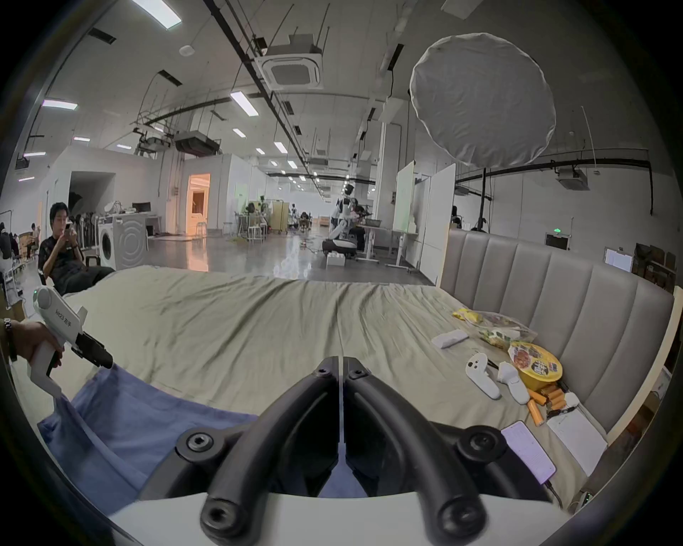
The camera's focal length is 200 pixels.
Which sits further from the lens, point (316, 319) or point (197, 141)? Format: JSON
Answer:
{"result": "point (197, 141)"}
Would you say point (293, 297) is behind point (247, 357), depth-wise, from the camera's view? Format: JSON
Answer:
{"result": true}
Checking: how far is point (201, 260) from my camera right now in centimeters? Format: JSON
Answer:
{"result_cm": 315.0}
What's the distance to point (326, 214) from the camera position in centimeters? Format: JSON
Answer:
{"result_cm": 676.0}
Depth estimate for point (474, 280), please. (Unit: centimeters) Format: JSON
Answer:
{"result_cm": 77.5}
